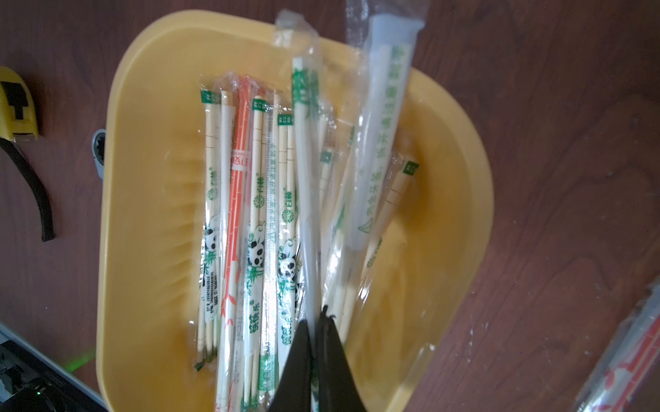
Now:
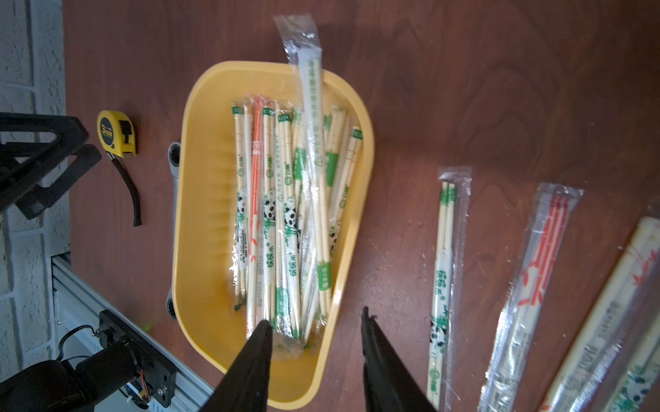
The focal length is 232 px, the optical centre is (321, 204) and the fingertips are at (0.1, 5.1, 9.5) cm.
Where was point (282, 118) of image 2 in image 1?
[284, 120]
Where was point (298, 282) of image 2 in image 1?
[293, 350]
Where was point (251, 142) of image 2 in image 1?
[231, 151]
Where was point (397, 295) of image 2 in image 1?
[427, 373]
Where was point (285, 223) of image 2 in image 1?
[278, 274]
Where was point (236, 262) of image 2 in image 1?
[201, 313]
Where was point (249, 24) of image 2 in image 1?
out of view
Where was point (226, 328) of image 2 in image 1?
[183, 397]
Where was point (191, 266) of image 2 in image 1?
[129, 322]
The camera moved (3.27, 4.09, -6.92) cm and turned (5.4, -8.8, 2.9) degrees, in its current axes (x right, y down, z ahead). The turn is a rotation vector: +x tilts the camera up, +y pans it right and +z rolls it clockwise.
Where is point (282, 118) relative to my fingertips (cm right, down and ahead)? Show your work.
In image 1: (284, 120)
Lens distortion: small
Corrected for the turn = (284, 120) rotated by (-5.4, 8.8, -2.9) degrees = (317, 146)
Shift in x = 317 − 282 = 35 px
Pixels from centre = 317 − 321 = -4 px
Depth = (focal length × move right − pixels from centre × move ahead) ÷ shift = (232 × 3.27 − (-4) × (-6.92)) ÷ 35 = (758.64 − 27.68) ÷ 35 = 730.96 ÷ 35 = 20.9 cm
Right of the camera ≈ -3.5 cm
Down from the camera ≈ -7.2 cm
Offset = (right, down, depth) − fingertips = (-3.5, -7.2, 20.9) − (0.1, 5.1, 9.5) = (-3.6, -12.3, 11.4) cm
Between the fingers? no
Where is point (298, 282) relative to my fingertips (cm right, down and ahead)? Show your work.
In image 1: (293, 350)
Lens distortion: small
Corrected for the turn = (293, 350) rotated by (-5.4, 8.8, -2.9) degrees = (337, 382)
Shift in y = 382 − 282 = 100 px
Pixels from centre = 382 − 204 = 178 px
Depth = (focal length × move down − pixels from centre × move ahead) ÷ shift = (232 × 4.09 − 178 × (-6.92)) ÷ 100 = (948.88 − (-1231.76)) ÷ 100 = 2180.64 ÷ 100 = 21.8 cm
Right of the camera ≈ -2.1 cm
Down from the camera ≈ 6.9 cm
Offset = (right, down, depth) − fingertips = (-2.1, 6.9, 21.8) − (0.1, 5.1, 9.5) = (-2.2, 1.8, 12.3) cm
Between the fingers? no
